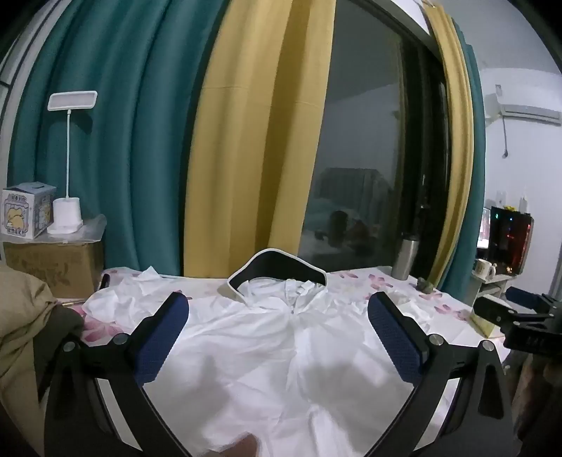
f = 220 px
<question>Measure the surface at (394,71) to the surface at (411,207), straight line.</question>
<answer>My estimate is 35.0 inches.</answer>
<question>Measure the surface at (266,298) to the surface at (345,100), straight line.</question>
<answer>My estimate is 36.9 inches.</answer>
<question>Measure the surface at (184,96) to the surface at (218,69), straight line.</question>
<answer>My estimate is 4.2 inches.</answer>
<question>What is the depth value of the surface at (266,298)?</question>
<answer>Roughly 18.6 inches.</answer>
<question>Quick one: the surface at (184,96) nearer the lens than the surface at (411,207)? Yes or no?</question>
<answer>yes</answer>
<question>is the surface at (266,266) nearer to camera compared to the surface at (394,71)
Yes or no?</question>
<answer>yes</answer>
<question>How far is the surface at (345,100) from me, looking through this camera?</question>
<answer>Its depth is about 34.0 inches.</answer>
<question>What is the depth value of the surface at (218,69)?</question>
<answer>Maybe 14.9 inches.</answer>
